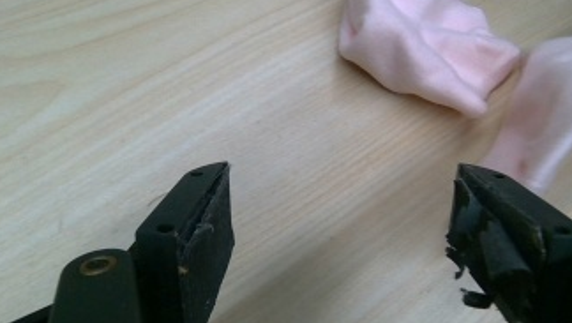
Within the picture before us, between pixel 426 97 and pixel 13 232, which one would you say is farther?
pixel 426 97

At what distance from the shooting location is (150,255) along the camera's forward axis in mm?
69

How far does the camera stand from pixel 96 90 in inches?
5.91

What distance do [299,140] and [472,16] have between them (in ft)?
0.348

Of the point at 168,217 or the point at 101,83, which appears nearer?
the point at 168,217

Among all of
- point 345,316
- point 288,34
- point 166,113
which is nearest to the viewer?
point 345,316

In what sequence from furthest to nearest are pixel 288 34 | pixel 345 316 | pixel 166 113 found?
pixel 288 34, pixel 166 113, pixel 345 316

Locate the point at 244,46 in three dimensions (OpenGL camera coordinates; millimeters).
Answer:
(-17, 49, -165)

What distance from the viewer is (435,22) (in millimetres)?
163

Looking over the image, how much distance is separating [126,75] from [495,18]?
0.575 ft

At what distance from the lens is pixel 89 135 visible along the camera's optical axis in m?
0.143

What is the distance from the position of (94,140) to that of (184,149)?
0.032 metres

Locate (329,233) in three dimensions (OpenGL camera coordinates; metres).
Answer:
(0.016, -0.026, -0.137)

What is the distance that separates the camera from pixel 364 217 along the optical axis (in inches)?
5.54

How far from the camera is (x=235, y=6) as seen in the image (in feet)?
0.567

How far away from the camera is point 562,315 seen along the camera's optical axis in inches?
2.55

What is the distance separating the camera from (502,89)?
0.562 feet

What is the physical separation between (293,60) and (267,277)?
9.0cm

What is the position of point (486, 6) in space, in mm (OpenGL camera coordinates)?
(102, 79, -191)

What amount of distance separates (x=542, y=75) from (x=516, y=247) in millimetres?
120

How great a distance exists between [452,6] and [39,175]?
18.1cm

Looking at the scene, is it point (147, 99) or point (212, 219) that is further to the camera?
point (147, 99)

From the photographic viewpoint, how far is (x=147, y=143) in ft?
0.472
